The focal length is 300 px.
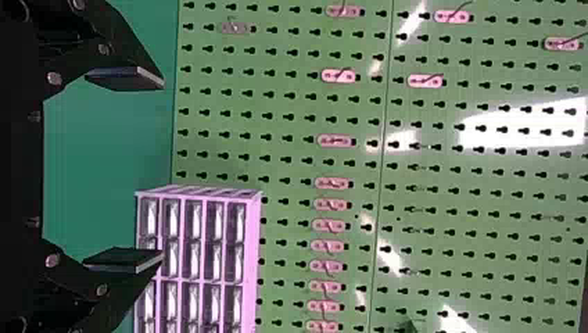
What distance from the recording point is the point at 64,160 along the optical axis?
1.280 ft

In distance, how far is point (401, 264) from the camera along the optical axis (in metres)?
0.709

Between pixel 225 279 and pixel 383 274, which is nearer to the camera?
pixel 225 279

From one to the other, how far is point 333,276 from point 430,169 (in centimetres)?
34.3

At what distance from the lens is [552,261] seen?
2.372 ft

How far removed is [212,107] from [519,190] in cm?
74.4

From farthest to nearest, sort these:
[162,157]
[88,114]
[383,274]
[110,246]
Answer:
[383,274]
[162,157]
[110,246]
[88,114]

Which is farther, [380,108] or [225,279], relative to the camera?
[380,108]

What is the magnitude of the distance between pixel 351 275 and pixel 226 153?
41.7 centimetres

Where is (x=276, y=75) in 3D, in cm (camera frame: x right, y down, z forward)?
(-3.8, -21.7, 69.8)

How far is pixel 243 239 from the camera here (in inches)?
21.83

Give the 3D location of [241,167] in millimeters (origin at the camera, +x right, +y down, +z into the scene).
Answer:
(-121, -3, 710)

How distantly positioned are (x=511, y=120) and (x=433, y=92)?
0.191m

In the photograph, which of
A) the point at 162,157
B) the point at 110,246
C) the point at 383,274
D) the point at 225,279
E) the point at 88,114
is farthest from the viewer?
the point at 383,274

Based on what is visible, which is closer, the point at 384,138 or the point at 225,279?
the point at 225,279

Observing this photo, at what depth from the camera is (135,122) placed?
547mm

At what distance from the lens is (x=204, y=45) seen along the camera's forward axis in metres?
0.699

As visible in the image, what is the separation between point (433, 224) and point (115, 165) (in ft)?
2.214

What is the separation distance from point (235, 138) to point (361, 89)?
1.036 feet

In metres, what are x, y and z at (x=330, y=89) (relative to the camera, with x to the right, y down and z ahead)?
(0.087, -0.184, 0.696)

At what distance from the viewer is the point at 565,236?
27.42 inches

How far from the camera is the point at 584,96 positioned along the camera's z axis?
0.681m

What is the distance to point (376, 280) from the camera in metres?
0.713
